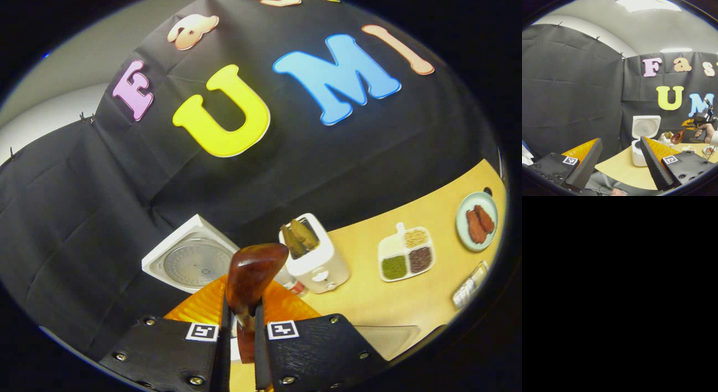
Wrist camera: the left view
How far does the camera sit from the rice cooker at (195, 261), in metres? 0.378
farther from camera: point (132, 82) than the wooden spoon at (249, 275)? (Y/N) Y
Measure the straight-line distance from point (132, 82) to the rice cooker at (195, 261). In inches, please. 35.5
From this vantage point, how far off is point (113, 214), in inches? 30.1
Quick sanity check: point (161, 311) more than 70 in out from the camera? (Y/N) N
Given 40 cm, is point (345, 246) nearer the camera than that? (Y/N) N
